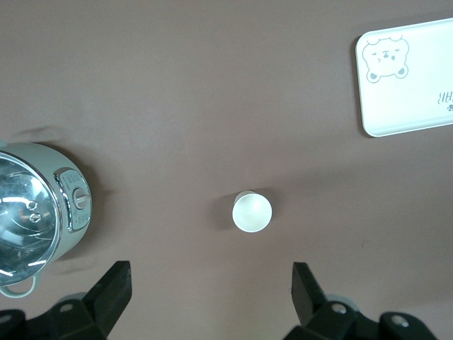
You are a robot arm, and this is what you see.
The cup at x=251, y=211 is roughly 7.7 cm across.
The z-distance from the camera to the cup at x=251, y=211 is 54.7 cm.
